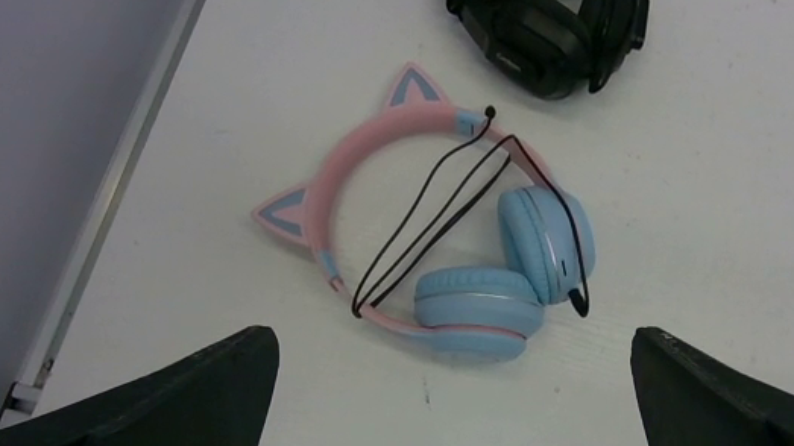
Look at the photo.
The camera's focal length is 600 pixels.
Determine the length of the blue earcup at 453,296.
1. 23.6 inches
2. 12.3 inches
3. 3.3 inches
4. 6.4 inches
3
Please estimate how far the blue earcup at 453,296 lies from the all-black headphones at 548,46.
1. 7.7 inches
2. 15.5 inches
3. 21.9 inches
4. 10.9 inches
1
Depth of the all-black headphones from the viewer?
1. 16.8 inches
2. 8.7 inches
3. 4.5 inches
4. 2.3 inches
1
